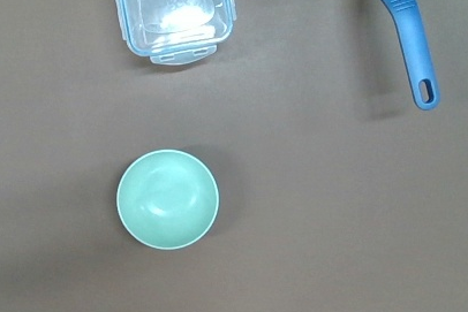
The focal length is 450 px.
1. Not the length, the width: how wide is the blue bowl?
138 millimetres.
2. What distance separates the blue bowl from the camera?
621 millimetres.
